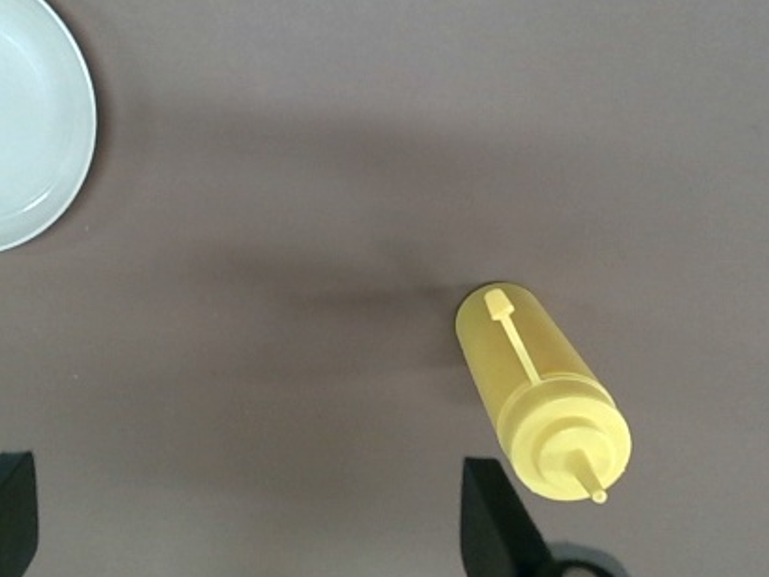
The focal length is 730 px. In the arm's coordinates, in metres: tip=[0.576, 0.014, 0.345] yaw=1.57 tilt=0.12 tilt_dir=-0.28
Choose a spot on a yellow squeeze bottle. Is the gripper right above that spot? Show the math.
Yellow squeeze bottle: pixel (563, 431)
Where the gripper would land: (297, 183)
Error right in the image ~ 0.137 m
Error up in the image ~ -0.097 m
Image right, in the arm's axes = (cos(yaw), sin(yaw)) = (cos(1.57), sin(1.57)) = (0.001, 1.000)
Image up, in the arm's axes = (-sin(yaw), cos(yaw)) = (-1.000, 0.001)
Move = error right * image right + error up * image up = 0.137 * (0.001, 1.000) + (-0.097) * (-1.000, 0.001) = (0.097, 0.137) m
Goal = tip + move = (0.576, 0.014) + (0.097, 0.137) = (0.673, 0.151) m
Distance to move = sqrt(0.097**2 + 0.137**2) = 0.168 m
Lined up (within 0.02 m)? 0.168 >= 0.02, so no
